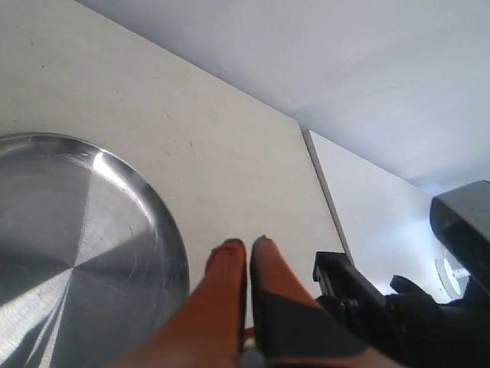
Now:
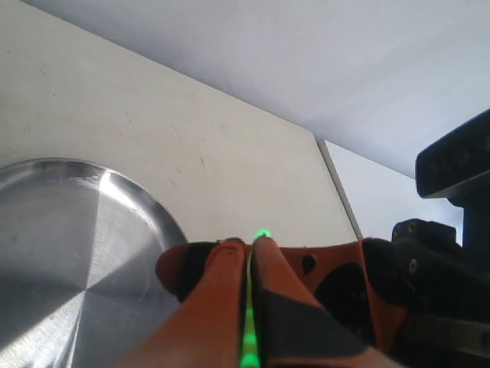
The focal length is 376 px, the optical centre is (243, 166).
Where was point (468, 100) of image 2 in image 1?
[449, 99]
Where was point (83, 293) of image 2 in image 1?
[70, 270]
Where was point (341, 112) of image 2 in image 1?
[327, 104]
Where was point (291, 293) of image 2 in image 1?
on the gripper
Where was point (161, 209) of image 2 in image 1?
[152, 192]
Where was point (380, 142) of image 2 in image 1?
[362, 135]
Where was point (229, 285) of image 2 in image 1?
on the gripper
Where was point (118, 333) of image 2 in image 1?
[105, 311]
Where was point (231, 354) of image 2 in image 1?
on the gripper
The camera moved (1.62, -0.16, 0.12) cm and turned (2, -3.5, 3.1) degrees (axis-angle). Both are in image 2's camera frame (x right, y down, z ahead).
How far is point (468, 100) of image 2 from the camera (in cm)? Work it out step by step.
In image 1: (449, 99)
Lens distortion: small
Corrected for the turn = (449, 99) rotated by (-2, 3.5, -3.1) degrees = (475, 98)
Disparity in x = 475 - 468 = 7 px, too small to triangulate
Depth by eye ≈ 80.9 cm
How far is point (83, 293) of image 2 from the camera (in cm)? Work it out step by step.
In image 1: (70, 270)
Lens distortion: small
Corrected for the turn = (70, 270) rotated by (-2, 3.5, -3.1) degrees = (102, 290)
Disparity in x = 102 - 83 = 19 px
Pixels from centre = 102 - 243 = -141 px
Depth = (focal length · move right - pixels from centre · move ahead) / disparity = (376 · 1.62 - (-141) · 0.12) / 19 = (609.12 - (-16.92)) / 19 = 626.04 / 19 = 32.9 cm
